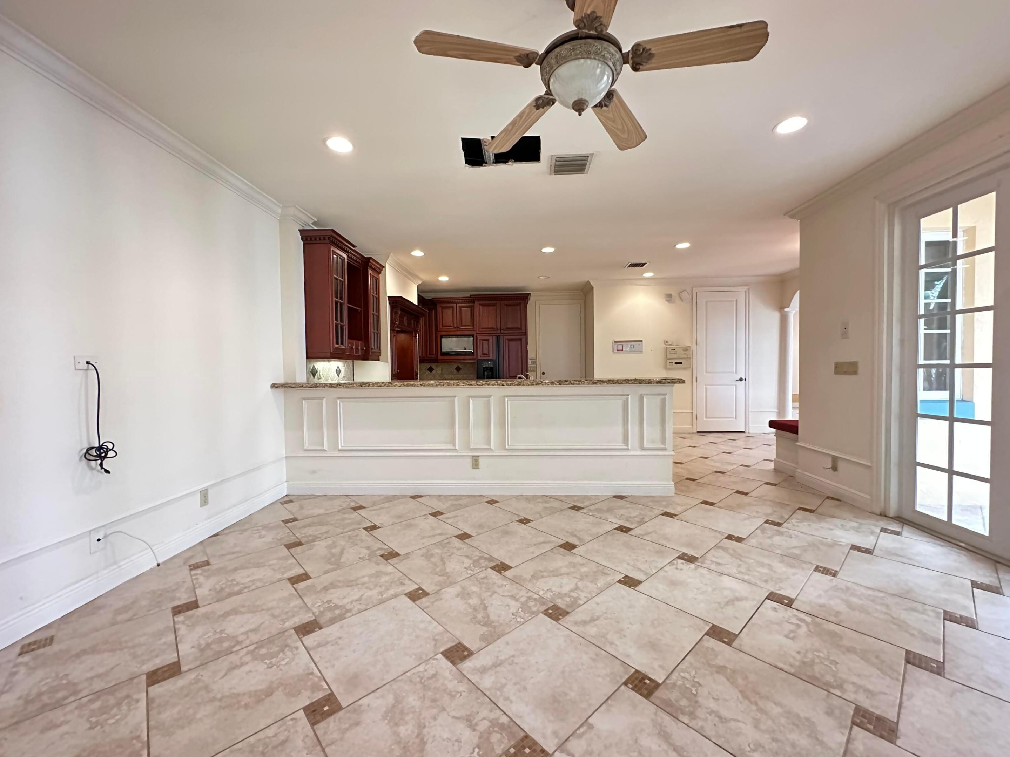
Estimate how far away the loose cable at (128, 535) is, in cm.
234.6
